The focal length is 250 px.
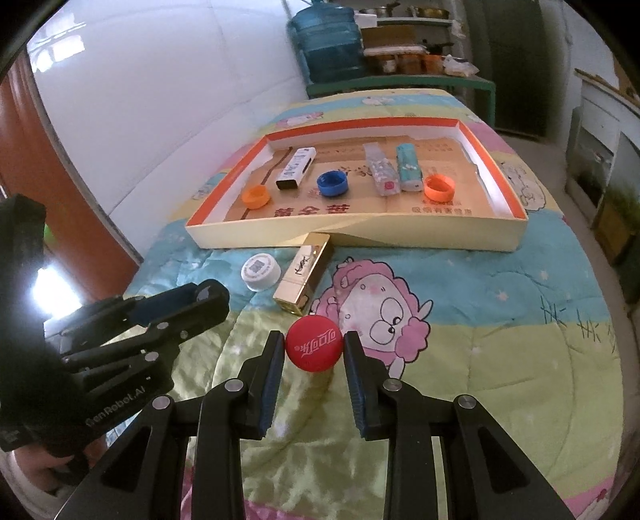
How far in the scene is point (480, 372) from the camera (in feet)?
0.354

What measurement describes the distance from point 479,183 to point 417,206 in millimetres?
84

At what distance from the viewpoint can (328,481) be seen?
0.304 ft

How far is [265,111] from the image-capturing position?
0.553m

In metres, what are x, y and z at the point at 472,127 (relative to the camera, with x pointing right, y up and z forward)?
(0.264, 0.248, 0.300)

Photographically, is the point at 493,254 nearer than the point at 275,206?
Yes

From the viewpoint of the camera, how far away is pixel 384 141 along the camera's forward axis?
29.5 centimetres

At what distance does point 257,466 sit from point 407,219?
0.179 meters

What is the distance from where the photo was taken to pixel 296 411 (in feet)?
0.402

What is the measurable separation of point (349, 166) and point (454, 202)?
0.126 metres

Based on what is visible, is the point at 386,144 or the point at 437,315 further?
the point at 386,144

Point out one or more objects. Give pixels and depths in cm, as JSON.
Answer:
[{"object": "quilt", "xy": [499, 320], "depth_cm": 12.2}]

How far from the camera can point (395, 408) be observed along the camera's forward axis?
0.067 m

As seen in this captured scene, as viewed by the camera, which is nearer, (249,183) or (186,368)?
(186,368)

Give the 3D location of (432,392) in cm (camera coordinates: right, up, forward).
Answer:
(6.2, -6.3, 11.0)

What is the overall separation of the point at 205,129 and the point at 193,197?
0.490 feet

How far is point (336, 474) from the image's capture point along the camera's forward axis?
9.5 centimetres

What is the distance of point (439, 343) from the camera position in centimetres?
12.6
